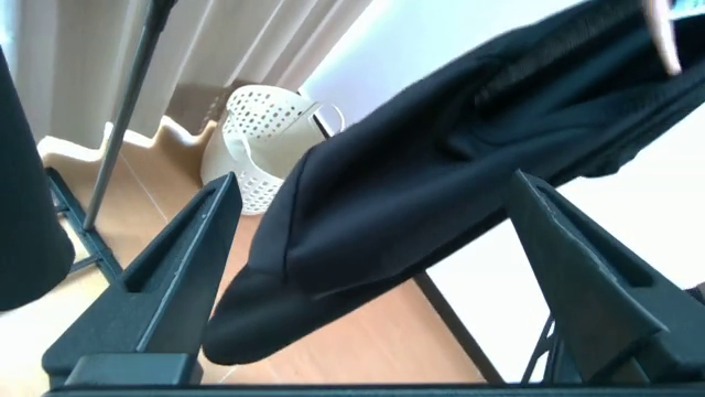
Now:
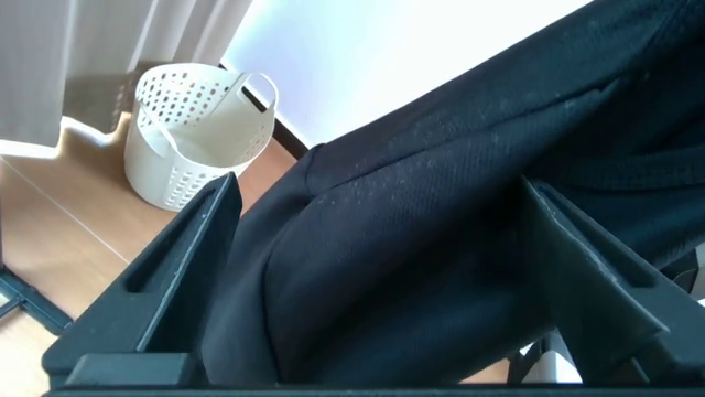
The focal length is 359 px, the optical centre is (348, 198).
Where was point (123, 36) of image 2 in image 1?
[229, 57]
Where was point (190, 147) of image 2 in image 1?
[258, 157]
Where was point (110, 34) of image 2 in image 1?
[219, 54]
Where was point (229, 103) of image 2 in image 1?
[299, 126]
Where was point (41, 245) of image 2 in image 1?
[123, 216]
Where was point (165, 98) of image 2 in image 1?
[247, 113]
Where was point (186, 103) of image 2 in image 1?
[263, 120]
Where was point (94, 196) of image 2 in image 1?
[171, 185]
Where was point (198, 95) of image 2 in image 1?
[275, 115]
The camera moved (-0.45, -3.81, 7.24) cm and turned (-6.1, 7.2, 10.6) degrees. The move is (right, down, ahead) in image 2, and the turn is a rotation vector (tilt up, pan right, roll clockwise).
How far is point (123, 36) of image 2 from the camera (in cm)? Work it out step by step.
Match in image 1: (229, 57)
Lens distortion: small
Without the rotation = (229, 57) rotated by (6.1, -7.2, -10.6) degrees = (139, 33)
Shift in x = 139 - 123 = 16 px
Pixels from centre = 139 - 348 = -209 px
Depth = (focal length * move right - pixels from centre * move ahead) / shift = (359 * (-0.45) - (-209) * 7.24) / 16 = (-161.55 - (-1513.16)) / 16 = 1351.61 / 16 = 84.5 cm
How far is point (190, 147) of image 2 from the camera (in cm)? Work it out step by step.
Match in image 1: (258, 157)
Lens distortion: small
Without the rotation = (258, 157) rotated by (6.1, -7.2, -10.6) degrees = (196, 138)
Shift in y = 138 - 147 = -9 px, too small to triangulate
Depth by eye: about 128.3 cm
